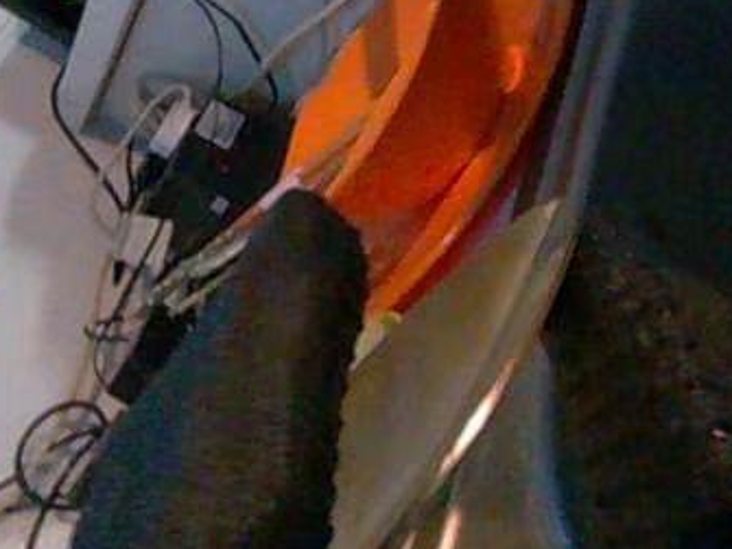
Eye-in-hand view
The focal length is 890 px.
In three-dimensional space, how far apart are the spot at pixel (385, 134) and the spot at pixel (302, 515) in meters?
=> 0.268 metres
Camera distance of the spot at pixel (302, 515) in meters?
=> 0.065 metres
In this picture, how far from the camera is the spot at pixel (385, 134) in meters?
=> 0.324 metres
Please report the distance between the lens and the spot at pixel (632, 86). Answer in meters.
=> 0.318 metres
